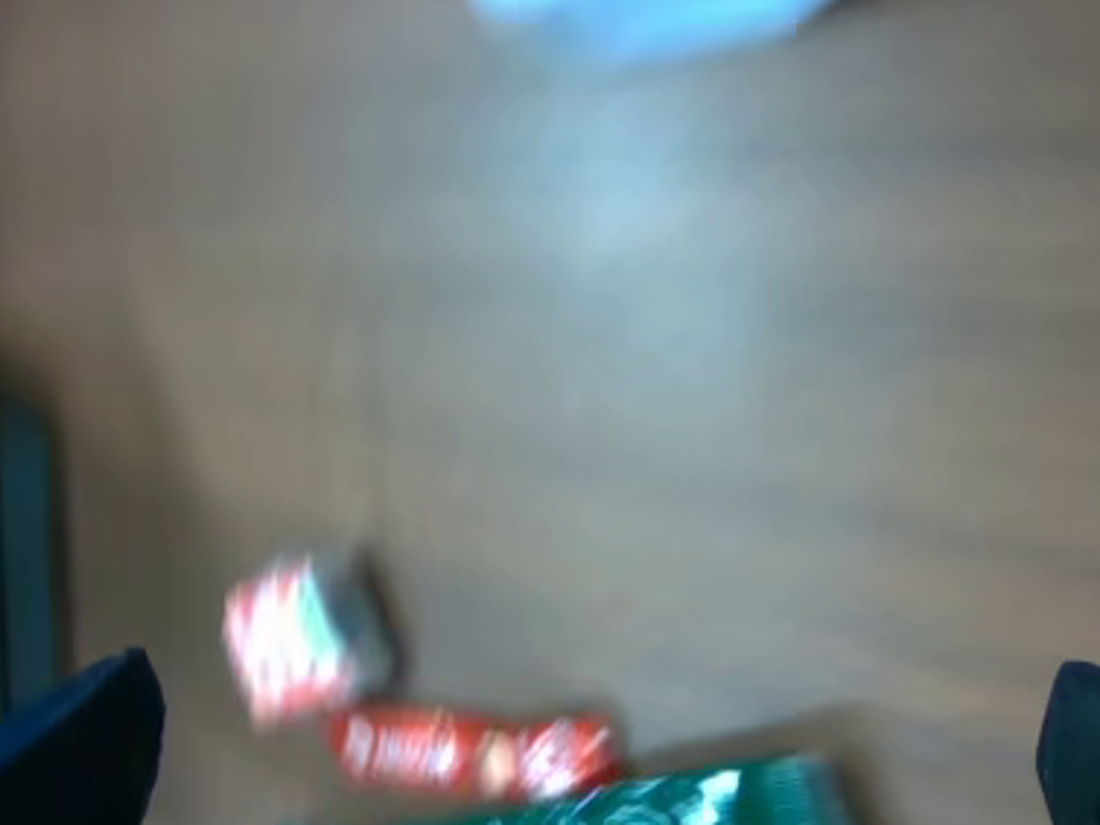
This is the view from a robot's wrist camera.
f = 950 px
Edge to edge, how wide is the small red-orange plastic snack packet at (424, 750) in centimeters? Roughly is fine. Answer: 3 centimetres.
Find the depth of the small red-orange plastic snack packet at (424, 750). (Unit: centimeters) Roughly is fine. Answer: 40 centimetres.
